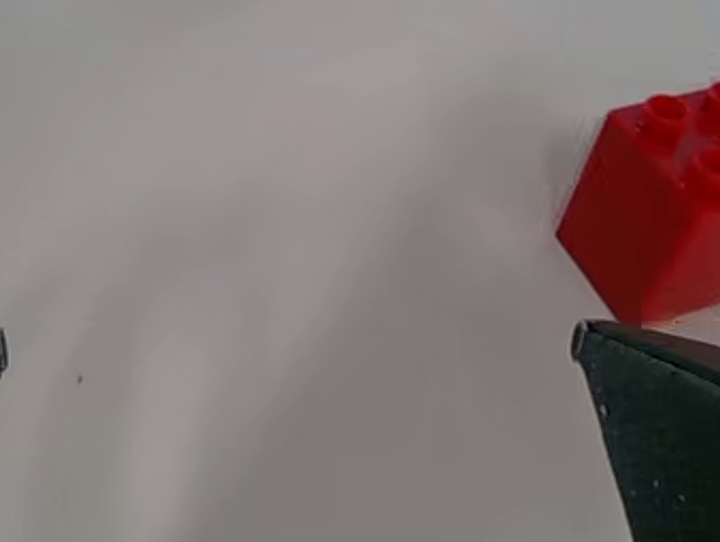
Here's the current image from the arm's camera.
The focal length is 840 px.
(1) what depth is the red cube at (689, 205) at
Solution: 16.7 centimetres
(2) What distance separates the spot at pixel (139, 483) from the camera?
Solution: 15.3 centimetres
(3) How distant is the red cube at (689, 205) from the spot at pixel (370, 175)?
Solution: 7.5 centimetres
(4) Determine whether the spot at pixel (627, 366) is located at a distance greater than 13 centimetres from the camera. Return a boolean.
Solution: false
